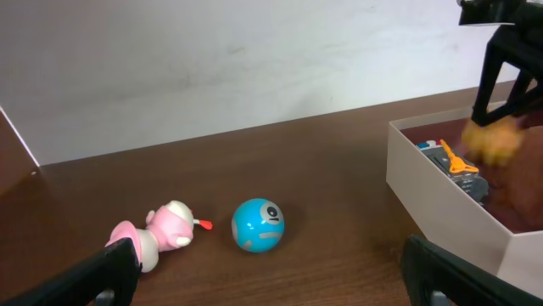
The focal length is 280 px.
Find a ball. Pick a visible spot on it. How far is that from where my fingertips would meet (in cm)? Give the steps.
Where the fingertips would meet: at (269, 251), depth ≈ 9.5 cm
Ball: at (258, 225), depth ≈ 28.6 cm
Ahead = object depth - fingertip depth = 28.6 - 9.5 = 19.1 cm
Right of the fingertips ≈ -1.4 cm
Down from the fingertips ≈ 4.1 cm
Straight-line distance = sqrt(ahead^2 + right^2 + down^2) = sqrt(19.1^2 + (-1.4)^2 + 4.1^2) = 19.6 cm
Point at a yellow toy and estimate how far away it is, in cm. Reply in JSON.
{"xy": [491, 139], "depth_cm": 30.1}
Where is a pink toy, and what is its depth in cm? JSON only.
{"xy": [157, 238], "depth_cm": 31.9}
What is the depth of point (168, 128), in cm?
62.6
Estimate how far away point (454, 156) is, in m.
0.28
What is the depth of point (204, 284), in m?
0.29
